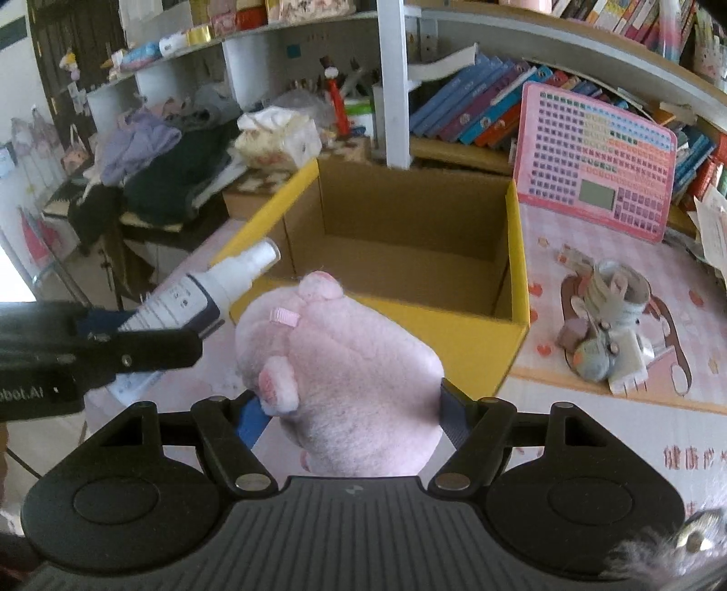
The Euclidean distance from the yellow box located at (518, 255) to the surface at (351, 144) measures 46.7 cm.
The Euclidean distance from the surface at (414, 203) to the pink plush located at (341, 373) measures 32.7 cm.
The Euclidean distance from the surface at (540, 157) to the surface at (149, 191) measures 69.7 cm.
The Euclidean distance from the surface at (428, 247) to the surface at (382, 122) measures 36.1 cm.
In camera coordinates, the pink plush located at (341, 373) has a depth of 10.5 cm.
